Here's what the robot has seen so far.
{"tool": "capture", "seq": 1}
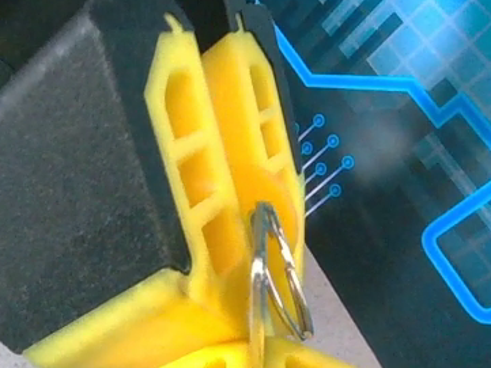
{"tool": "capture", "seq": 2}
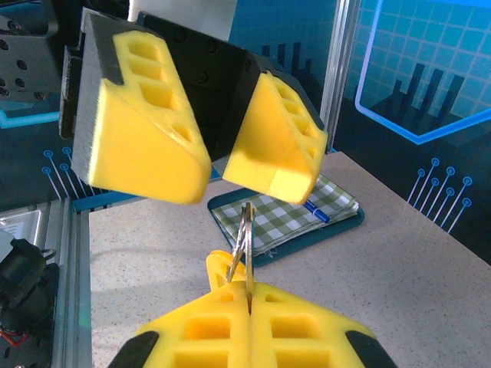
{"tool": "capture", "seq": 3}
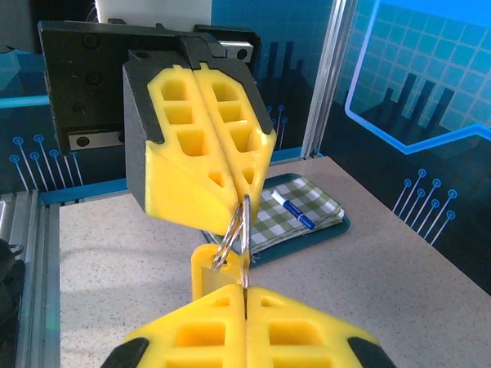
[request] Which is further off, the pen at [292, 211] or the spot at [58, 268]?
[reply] The pen at [292, 211]
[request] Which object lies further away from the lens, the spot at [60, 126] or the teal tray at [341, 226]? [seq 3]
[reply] The teal tray at [341, 226]
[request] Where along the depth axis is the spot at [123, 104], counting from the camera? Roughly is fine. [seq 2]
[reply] Roughly 78 millimetres
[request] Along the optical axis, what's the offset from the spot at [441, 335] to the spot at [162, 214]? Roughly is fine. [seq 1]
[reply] Roughly -575 millimetres
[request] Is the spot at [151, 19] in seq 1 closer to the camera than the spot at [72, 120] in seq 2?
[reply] Yep
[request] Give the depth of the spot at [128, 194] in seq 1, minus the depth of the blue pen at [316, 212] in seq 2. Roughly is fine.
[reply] -588 millimetres
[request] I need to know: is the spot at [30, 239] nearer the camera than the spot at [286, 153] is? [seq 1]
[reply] Yep
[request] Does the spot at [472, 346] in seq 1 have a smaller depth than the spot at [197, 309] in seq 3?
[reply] Nope
